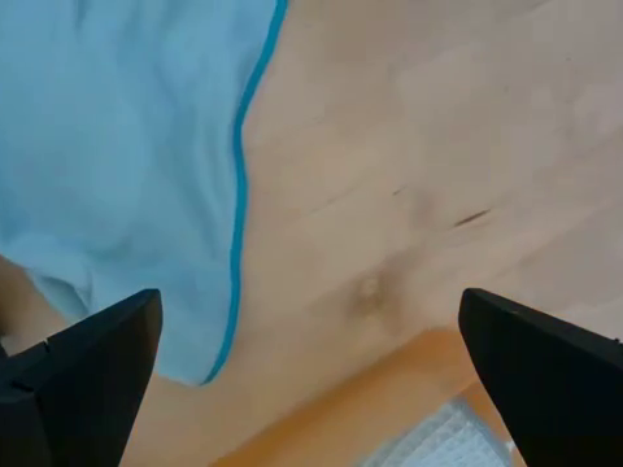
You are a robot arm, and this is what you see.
How much must you move, and which ways, to put your fingers on the light blue towel seen at [61, 104], in cm?
Answer:
left by 10.5 centimetres; up by 4.8 centimetres; forward by 10.6 centimetres
How far up or down in the gripper frame must the TCP shift to be aligned with the cloth seen at [451, 441], in cm?
Answer:
down by 12.0 centimetres
Teleop check — nudging the hand 11 centimetres forward, would it still be short of the cloth seen at [451, 441]?
Answer:
no
In which direction and by how much should the end effector translate sideways to align with the cloth seen at [451, 441], in cm?
Answer:
right by 8.7 centimetres
